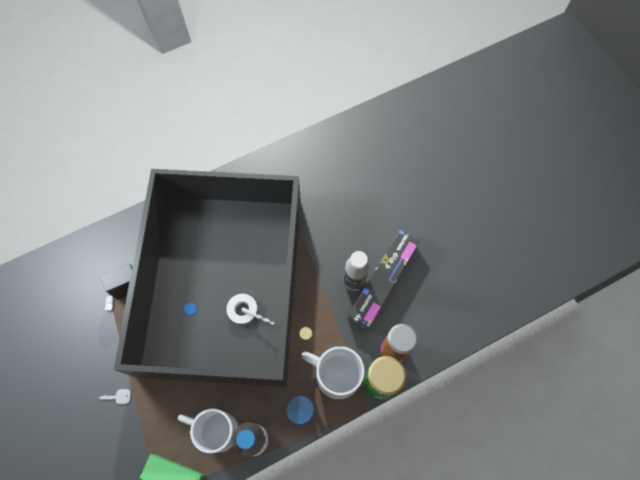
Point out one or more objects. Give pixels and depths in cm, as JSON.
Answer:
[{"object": "mug", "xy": [337, 371], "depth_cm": 109.3}]

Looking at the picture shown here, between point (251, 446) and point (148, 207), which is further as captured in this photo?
point (148, 207)

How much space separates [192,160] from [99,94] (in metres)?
0.52

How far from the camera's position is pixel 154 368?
982mm

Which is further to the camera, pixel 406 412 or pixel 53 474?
pixel 406 412

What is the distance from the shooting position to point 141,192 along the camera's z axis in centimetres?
215.8

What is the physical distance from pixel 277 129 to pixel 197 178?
1.18m

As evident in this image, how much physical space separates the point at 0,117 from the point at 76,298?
1520mm

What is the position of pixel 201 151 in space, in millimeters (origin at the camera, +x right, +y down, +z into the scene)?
(-474, -354, 2221)

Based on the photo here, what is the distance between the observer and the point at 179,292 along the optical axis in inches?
45.30

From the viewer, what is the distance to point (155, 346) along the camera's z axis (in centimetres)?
111.2

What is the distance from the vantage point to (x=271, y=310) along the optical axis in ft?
3.73

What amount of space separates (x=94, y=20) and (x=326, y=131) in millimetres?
1699

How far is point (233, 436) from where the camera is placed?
3.180ft

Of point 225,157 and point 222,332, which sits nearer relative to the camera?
point 222,332

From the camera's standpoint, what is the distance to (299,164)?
4.132 feet

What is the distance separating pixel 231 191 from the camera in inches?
46.37

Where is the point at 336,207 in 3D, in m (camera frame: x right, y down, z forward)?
(0.036, -0.072, 1.222)
